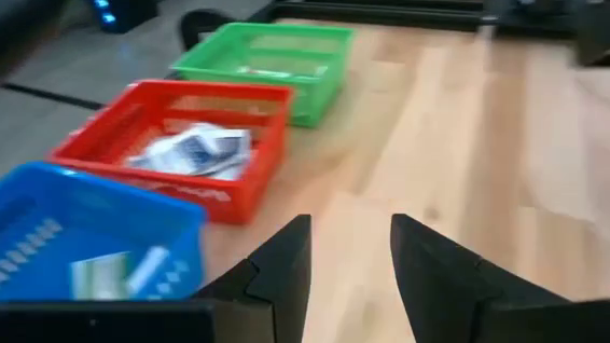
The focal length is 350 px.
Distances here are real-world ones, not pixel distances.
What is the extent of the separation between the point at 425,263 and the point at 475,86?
335 millimetres

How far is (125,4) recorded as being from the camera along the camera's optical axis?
10.126ft

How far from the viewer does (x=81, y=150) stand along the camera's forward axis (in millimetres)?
273

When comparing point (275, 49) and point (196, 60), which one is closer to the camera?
point (196, 60)

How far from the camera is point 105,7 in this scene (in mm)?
3022

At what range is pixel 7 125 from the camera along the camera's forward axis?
2.172 m

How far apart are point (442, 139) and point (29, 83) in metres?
3.164

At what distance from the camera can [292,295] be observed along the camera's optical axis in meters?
0.073

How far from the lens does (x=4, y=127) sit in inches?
84.78

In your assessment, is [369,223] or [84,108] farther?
[84,108]

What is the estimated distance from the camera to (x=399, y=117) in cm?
33.5

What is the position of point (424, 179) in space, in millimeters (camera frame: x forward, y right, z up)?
(271, 94, -6)

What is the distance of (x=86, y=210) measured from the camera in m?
0.254

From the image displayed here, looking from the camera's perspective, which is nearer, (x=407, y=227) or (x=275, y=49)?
(x=407, y=227)

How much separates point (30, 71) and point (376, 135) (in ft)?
10.874

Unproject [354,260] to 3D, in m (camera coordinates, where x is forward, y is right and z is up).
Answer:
(0.227, 0.032, -0.058)

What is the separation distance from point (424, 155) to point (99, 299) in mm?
256

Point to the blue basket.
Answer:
(66, 238)
